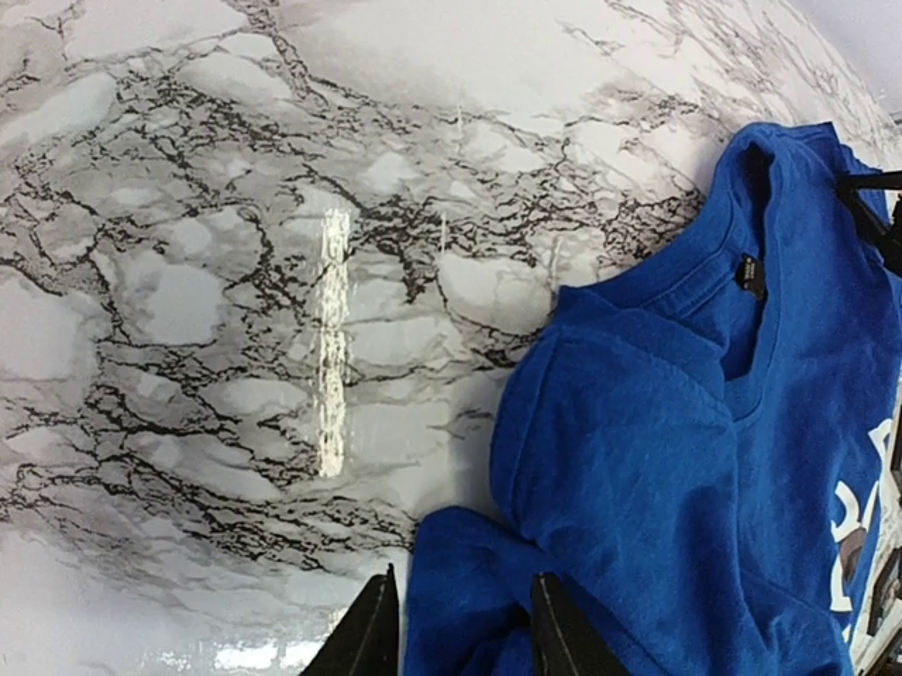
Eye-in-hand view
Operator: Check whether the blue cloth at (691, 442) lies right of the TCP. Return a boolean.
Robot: true
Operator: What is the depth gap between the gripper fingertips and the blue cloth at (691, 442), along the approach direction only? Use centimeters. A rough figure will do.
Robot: 4 centimeters
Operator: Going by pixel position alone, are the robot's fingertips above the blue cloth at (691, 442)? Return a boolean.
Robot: false
